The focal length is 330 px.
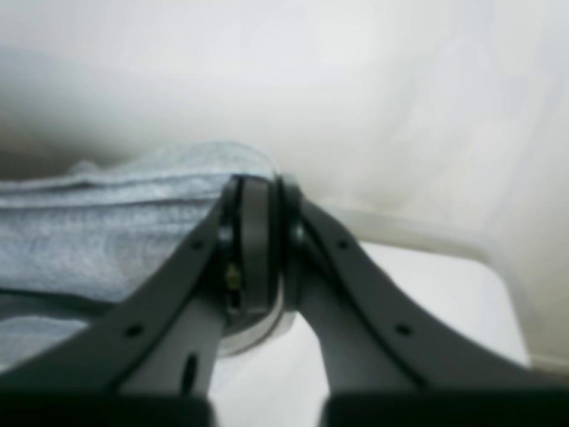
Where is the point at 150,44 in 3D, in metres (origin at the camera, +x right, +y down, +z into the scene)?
(-0.188, -0.236, 0.445)

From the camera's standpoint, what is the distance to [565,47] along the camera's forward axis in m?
0.398

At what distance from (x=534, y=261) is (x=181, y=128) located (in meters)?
0.775

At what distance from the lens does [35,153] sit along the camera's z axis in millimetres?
633

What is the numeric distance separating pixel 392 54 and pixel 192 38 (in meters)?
0.267

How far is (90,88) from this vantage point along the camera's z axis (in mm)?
503

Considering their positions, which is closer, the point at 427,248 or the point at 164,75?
the point at 164,75

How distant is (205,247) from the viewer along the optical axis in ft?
0.272

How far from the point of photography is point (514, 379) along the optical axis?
0.050 metres

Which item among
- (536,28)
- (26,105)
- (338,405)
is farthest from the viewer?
(26,105)

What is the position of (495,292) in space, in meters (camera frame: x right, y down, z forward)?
(0.352, 0.131, 0.555)

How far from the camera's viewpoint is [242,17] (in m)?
0.411

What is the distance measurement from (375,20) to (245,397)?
0.510 meters

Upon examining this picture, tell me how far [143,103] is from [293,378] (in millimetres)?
477

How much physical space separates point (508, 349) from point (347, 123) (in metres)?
0.419

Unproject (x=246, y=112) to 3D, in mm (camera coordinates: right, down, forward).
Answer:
(-61, -161, 519)

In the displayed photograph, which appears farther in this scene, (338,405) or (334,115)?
(334,115)

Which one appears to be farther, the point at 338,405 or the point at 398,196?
the point at 398,196

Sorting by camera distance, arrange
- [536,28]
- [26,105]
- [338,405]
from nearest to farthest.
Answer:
[338,405] < [536,28] < [26,105]

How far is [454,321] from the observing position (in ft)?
1.689

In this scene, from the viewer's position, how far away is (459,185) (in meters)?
0.583

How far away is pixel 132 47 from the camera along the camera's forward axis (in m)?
0.448

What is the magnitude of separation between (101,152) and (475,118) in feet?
2.114
